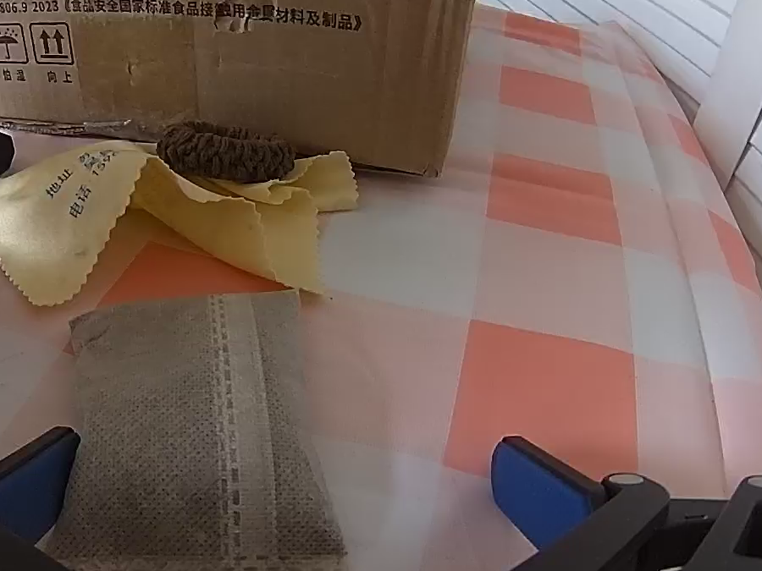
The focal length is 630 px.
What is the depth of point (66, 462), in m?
0.13
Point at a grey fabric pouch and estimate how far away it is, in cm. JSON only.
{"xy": [196, 481], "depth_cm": 13.1}
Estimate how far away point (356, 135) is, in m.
0.23
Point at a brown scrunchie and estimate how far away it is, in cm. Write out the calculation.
Location: (206, 149)
Edges: (158, 143), (293, 162)
Apparent span = √((293 - 158)² + (162 - 143)²) = 136 px
Actual span ≈ 4.8 cm
Distance from the camera = focal length · actual span / apparent span = 630 · 4.8 / 136 = 22.2 cm
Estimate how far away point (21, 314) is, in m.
0.18
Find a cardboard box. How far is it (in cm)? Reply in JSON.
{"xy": [46, 30], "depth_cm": 23.1}
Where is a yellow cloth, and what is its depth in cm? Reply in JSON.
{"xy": [46, 222], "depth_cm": 19.1}
